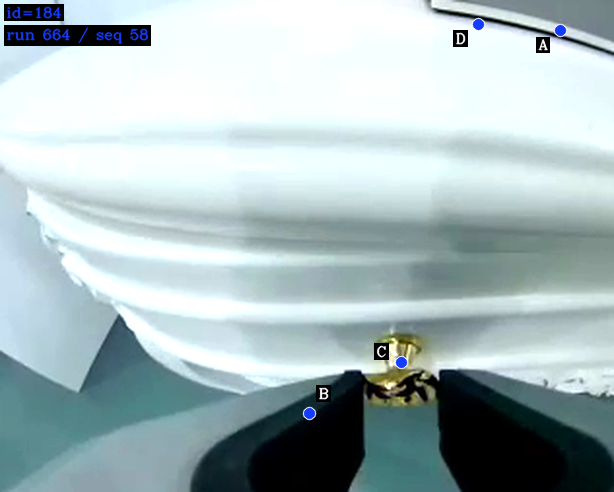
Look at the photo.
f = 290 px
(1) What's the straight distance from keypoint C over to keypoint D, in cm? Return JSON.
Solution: {"value_cm": 17.3}
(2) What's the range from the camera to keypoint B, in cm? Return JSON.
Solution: {"value_cm": 7.1}
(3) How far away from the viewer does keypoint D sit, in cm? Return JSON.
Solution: {"value_cm": 11.3}
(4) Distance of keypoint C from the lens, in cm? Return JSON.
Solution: {"value_cm": 10.1}
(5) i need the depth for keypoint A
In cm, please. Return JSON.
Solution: {"value_cm": 9.7}
